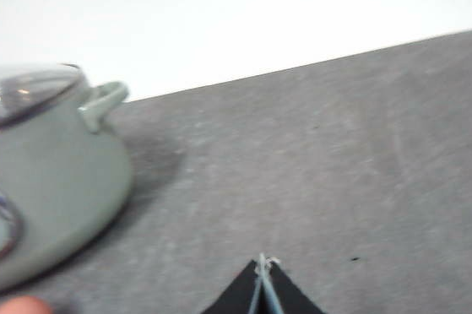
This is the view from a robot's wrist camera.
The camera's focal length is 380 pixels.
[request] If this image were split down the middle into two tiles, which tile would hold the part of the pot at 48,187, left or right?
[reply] left
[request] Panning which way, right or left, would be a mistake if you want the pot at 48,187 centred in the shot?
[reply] right
